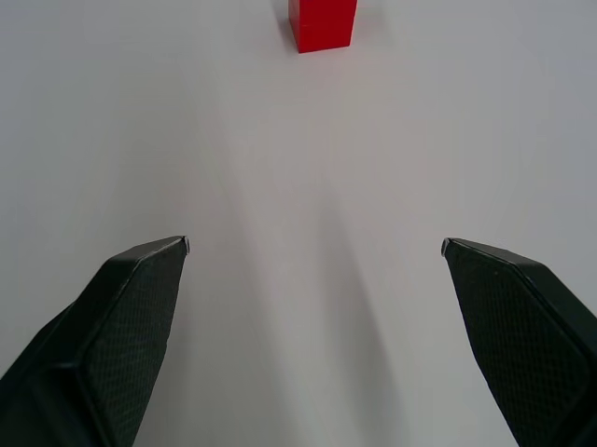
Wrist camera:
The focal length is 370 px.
From the camera, how far is pixel (x=343, y=341)? Answer: 14.1cm
the camera and pixel (x=376, y=232) more than 6.5cm apart? True or false? Answer: true
need distance pixel (x=263, y=264) to pixel (x=518, y=270) Answer: 10.2cm
Straight-line distance, pixel (x=357, y=387) to pixel (x=376, y=232)? Answer: 6.3cm
